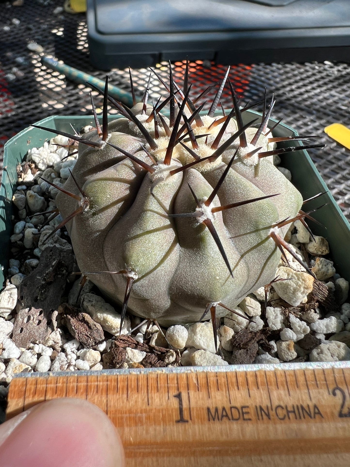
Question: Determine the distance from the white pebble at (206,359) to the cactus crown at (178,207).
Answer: 30 mm

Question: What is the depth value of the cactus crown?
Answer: 78 mm

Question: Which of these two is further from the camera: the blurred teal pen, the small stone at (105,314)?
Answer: the blurred teal pen

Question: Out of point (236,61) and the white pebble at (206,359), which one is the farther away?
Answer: point (236,61)

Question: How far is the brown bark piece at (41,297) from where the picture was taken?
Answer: 97 mm

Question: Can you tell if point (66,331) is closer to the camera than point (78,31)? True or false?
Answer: true

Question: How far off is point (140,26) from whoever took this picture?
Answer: 139 mm

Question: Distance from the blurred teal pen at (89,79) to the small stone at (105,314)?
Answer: 71 mm

